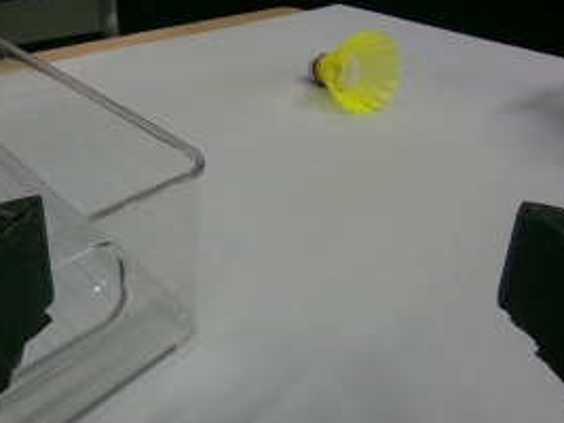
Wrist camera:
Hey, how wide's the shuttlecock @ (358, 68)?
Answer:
Approximately 0.065m
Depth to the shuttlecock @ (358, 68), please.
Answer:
Approximately 0.381m
